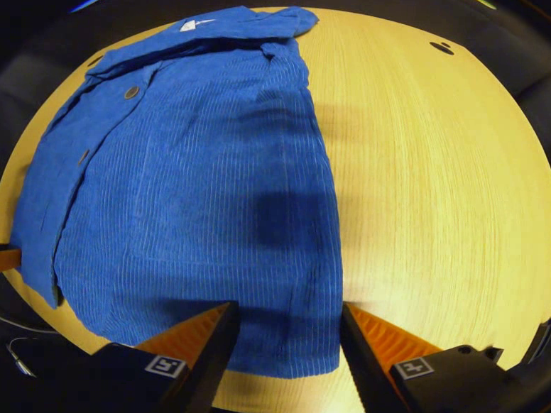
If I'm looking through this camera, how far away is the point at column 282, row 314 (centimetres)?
about 12.6 centimeters
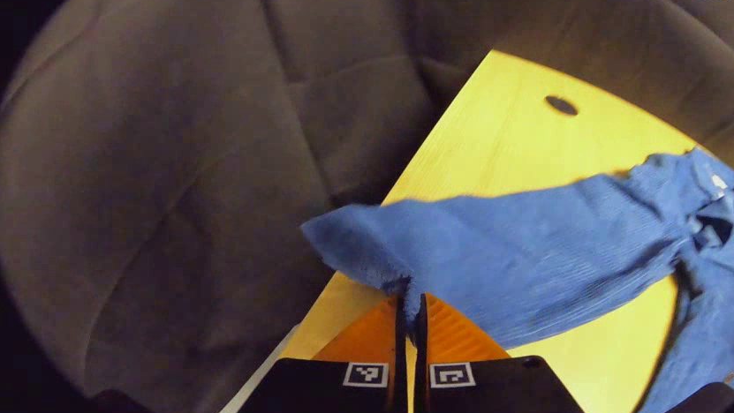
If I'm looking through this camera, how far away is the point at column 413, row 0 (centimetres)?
about 31.7 centimeters
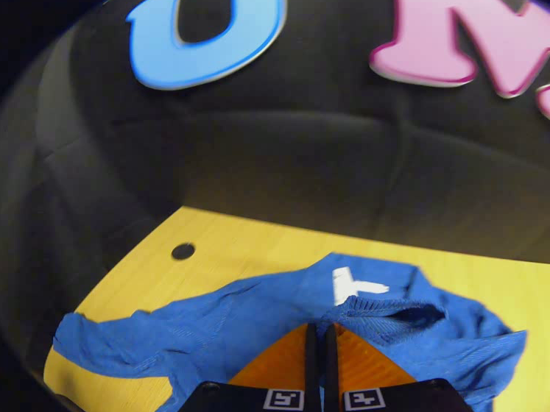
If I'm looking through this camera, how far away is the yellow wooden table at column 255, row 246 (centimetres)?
about 43.7 centimeters
